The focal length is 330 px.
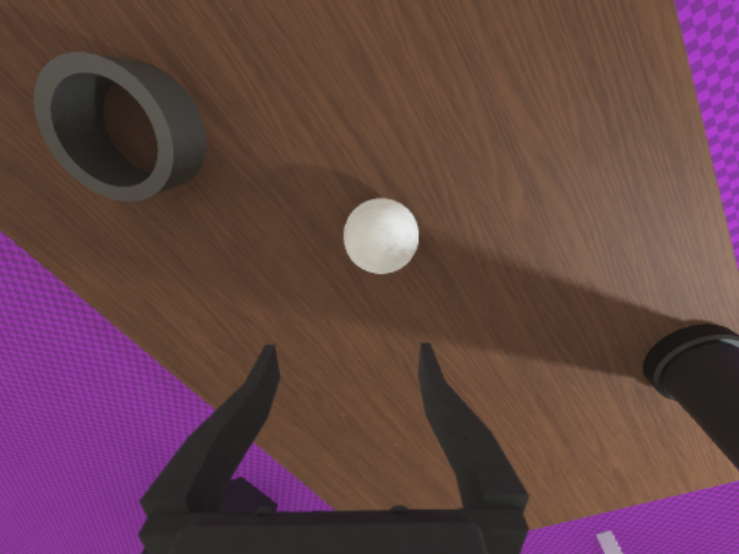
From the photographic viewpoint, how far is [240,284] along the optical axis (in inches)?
13.73

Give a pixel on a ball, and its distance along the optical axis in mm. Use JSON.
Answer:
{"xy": [381, 235], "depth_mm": 248}

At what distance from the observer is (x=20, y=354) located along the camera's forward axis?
4.544 ft

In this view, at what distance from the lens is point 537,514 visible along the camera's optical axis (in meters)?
0.502

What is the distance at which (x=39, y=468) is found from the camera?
178.0cm

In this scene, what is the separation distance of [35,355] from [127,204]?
1626 mm

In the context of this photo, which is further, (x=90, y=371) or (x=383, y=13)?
(x=90, y=371)

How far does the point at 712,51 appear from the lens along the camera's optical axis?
76.2 centimetres

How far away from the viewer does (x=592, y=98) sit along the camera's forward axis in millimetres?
250

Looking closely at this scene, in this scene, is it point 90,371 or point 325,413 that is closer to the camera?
point 325,413

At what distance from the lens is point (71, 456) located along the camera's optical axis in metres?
1.708

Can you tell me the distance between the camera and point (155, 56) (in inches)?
10.13

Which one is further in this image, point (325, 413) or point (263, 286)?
point (325, 413)

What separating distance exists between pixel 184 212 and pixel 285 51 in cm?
17.0

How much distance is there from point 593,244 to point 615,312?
0.083m

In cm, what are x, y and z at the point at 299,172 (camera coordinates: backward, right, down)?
(-29.0, -6.1, -9.1)

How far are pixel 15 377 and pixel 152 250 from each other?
179.9 centimetres

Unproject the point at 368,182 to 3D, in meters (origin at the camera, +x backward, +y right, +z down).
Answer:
(-0.290, -0.001, -0.083)
